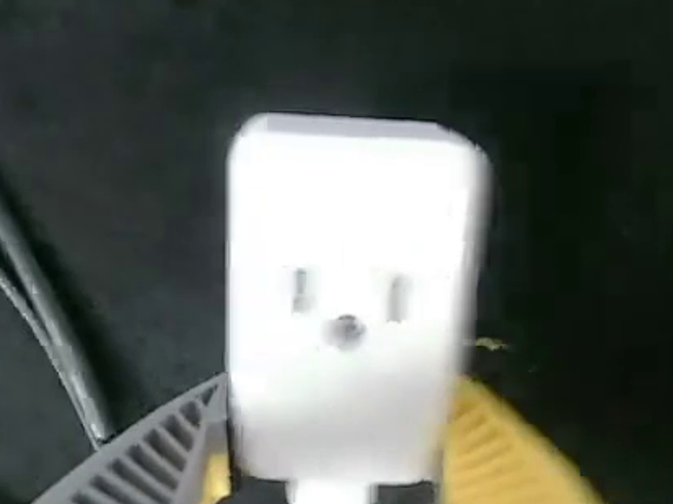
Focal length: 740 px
Query: the depth at the white outlet socket near 349,294 in m? Roughly is fine. Digits only.
Result: 0.10
Query: Is the point at 351,266 farther from the camera than the point at 186,157, or is it the other way around?
Result: point at 186,157
Query: Is it the point at 204,356 or the point at 277,402 that's farther from the camera?
Result: point at 204,356
Query: Determine whether the point at 383,175 or the point at 457,74 is closer to the camera.
Result: point at 383,175
Query: Could you estimate how far the point at 96,191 is from the camera in m? Roughly is fine. Digits only.
Result: 0.14
Query: Give me the direct distance from the point at 457,74 to the white outlet socket near 349,294. Give it in m. Roughly is fine. Digits only.
Result: 0.05
Query: Compute the norm of the vector from the point at 277,402 to the point at 204,356. Give it in m. Roughly is fine. Digits only.
Result: 0.04
